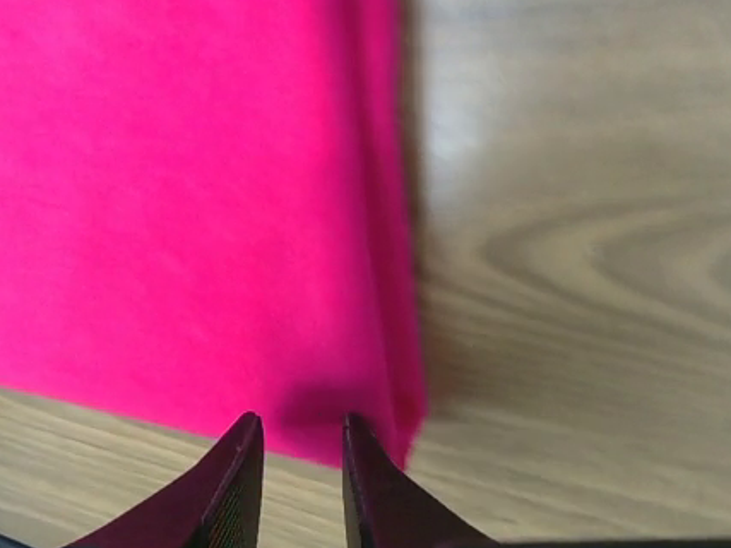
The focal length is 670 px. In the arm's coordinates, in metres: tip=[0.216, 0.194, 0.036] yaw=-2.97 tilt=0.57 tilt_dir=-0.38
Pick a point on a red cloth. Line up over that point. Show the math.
Red cloth: at (88, 166)
Going straight down, the gripper lands at: (312, 411)
Offset right in the image ~ -0.057 m
Offset up in the image ~ 0.048 m
Image right, in the arm's axes = (cos(yaw), sin(yaw)) = (cos(-2.97), sin(-2.97)) = (-0.985, -0.171)
Image up, in the arm's axes = (-sin(yaw), cos(yaw)) = (0.171, -0.985)
Move = offset right * image right + offset up * image up = -0.057 * (-0.985, -0.171) + 0.048 * (0.171, -0.985) = (0.064, -0.038) m
Goal = tip + move = (0.216, 0.194) + (0.064, -0.038) = (0.280, 0.156) m
Distance to move = sqrt(0.064**2 + (-0.038)**2) = 0.074 m
Already lined up (within 0.02 m)? 0.074 >= 0.02, so no
